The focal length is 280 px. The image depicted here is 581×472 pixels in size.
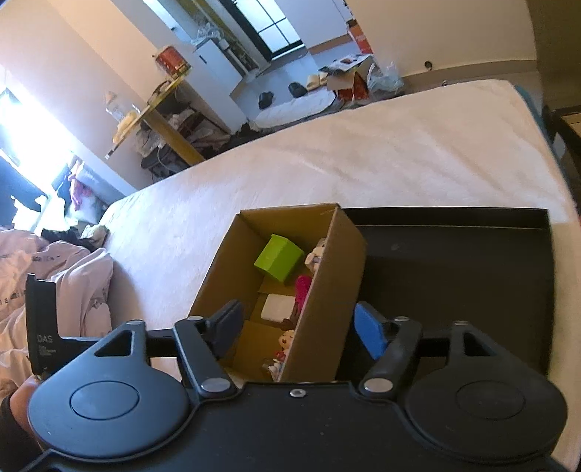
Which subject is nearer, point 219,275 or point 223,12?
point 219,275

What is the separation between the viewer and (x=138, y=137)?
1.581m

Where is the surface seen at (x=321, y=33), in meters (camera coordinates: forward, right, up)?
(2.012, 0.268, 1.847)

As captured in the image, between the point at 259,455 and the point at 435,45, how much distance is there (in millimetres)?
1481

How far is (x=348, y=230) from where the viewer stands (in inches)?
10.63

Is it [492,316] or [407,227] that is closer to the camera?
[492,316]

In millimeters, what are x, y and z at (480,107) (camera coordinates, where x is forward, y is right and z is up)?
(327, 301, 207)

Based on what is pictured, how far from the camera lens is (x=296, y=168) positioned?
0.510 metres

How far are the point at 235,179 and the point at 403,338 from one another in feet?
1.929

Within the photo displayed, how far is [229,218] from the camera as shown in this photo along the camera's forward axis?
0.542 m

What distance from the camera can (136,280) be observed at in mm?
651

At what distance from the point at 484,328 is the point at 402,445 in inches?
9.29

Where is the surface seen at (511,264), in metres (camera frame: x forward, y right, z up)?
(0.213, 0.224, -0.028)

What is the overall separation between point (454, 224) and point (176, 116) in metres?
1.769

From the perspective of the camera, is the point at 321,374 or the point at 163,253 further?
the point at 163,253

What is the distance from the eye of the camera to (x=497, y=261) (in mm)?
225

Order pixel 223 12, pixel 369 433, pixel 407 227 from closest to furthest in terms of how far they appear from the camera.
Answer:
1. pixel 369 433
2. pixel 407 227
3. pixel 223 12

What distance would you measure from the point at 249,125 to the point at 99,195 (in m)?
1.579

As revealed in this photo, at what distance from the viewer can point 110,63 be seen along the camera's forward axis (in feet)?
4.554

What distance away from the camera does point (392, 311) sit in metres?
0.268

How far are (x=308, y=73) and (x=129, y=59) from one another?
139.3 cm

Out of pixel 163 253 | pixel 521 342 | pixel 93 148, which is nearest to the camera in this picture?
pixel 521 342

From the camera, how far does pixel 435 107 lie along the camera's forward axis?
38.7 centimetres
